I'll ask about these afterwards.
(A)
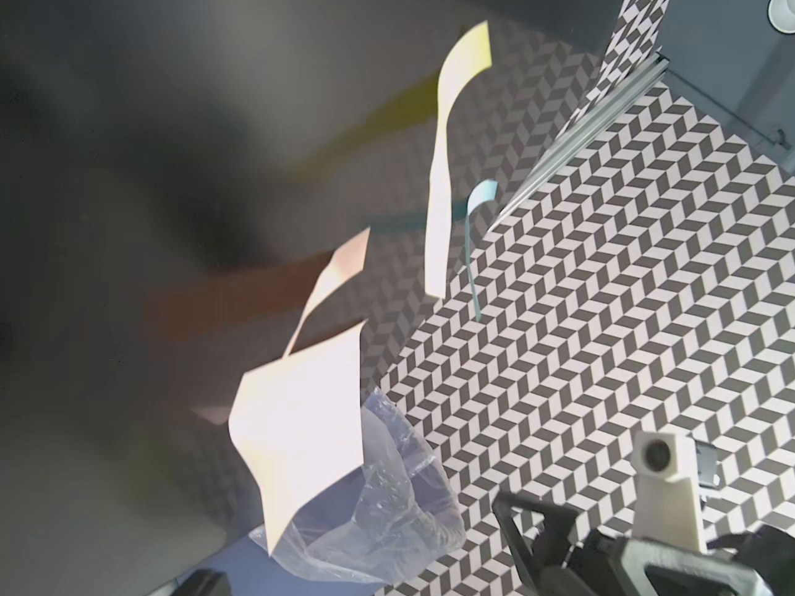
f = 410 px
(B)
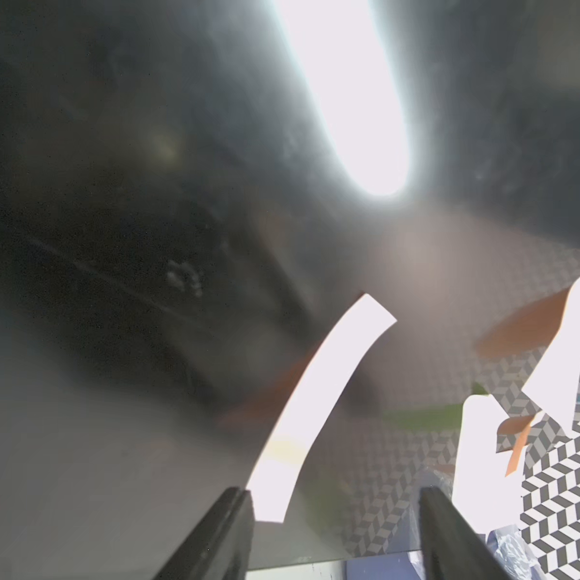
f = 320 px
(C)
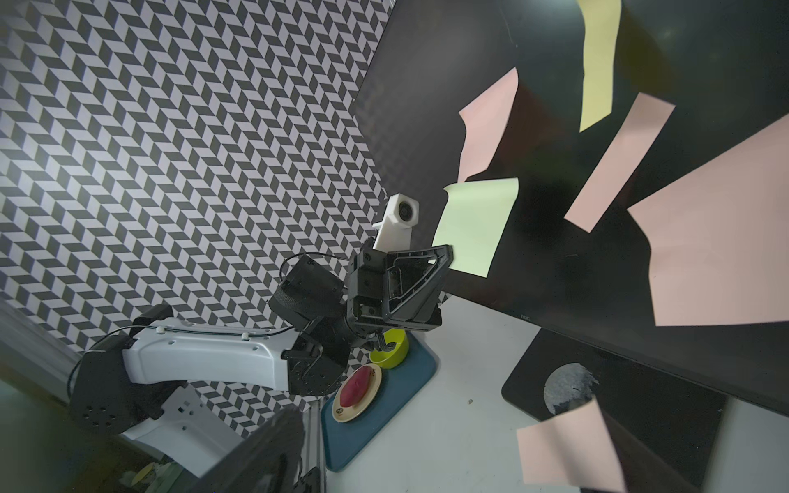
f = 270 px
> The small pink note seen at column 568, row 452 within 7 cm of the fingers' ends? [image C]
Yes
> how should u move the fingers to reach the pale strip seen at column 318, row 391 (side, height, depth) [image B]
To land the fingertips on the pale strip seen at column 318, row 391, translate the gripper 0.2 cm to the right, 1.1 cm up and 2.8 cm forward.
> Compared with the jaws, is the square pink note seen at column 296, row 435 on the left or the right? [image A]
To center on the square pink note seen at column 296, row 435, the arm must translate left.
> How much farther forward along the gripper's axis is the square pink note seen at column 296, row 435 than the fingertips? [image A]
The axial distance from the jaws to the square pink note seen at column 296, row 435 is 8.0 cm.
